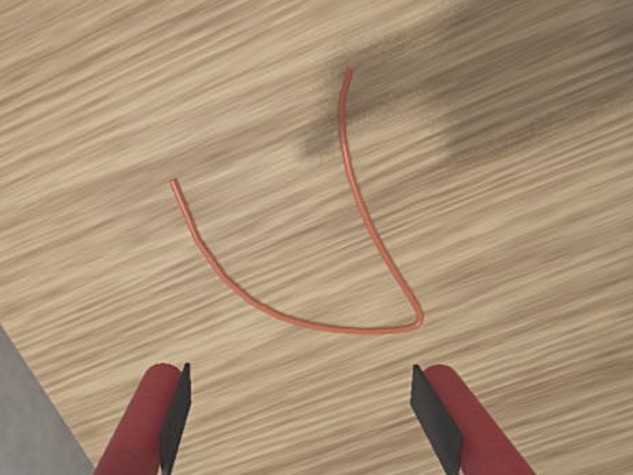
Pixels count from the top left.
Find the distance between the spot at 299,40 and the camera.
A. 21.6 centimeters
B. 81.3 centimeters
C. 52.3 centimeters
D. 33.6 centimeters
D
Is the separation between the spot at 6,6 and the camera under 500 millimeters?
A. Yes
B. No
A
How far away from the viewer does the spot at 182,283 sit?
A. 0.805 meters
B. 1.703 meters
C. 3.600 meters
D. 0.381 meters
D
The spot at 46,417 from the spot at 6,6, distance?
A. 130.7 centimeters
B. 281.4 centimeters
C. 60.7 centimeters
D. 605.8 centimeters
C
